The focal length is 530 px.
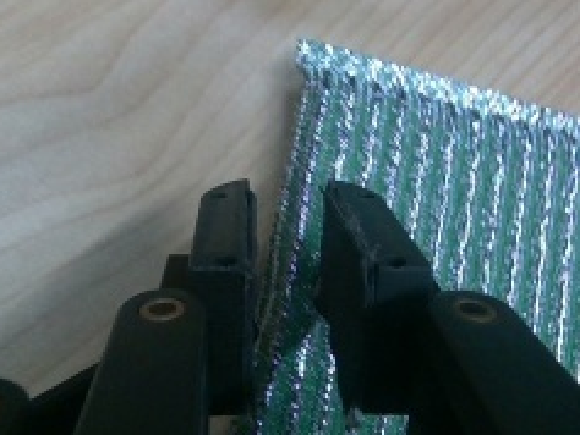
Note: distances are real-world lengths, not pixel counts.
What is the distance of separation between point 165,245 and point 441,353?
0.241 ft

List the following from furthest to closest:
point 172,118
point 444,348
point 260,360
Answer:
point 172,118 > point 260,360 > point 444,348

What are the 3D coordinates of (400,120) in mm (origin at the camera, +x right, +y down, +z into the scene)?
(26, -23, 129)

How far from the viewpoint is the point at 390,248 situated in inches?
3.12

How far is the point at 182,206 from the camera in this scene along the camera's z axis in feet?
0.41

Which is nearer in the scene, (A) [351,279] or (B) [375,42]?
(A) [351,279]

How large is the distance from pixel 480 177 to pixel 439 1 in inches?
2.26

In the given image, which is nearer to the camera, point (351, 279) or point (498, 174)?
point (351, 279)

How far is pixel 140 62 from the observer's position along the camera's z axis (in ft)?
0.43

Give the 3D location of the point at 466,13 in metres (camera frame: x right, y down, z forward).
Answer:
(0.050, -0.058, 0.155)

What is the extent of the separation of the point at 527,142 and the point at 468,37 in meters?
0.03

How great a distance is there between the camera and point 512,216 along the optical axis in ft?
0.42

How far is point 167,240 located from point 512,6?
120 mm

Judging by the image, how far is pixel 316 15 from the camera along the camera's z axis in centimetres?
14.5

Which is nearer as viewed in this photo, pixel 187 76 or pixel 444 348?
pixel 444 348

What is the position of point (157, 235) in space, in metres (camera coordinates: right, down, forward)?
(-0.031, 0.004, 0.123)

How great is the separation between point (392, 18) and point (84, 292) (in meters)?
0.11

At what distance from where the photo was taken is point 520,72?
155 millimetres

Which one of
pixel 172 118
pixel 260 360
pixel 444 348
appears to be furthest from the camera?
pixel 172 118

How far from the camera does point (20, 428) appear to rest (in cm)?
5.5

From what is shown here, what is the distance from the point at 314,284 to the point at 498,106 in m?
0.07

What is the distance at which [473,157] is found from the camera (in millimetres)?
131

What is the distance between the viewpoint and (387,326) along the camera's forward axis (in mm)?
77
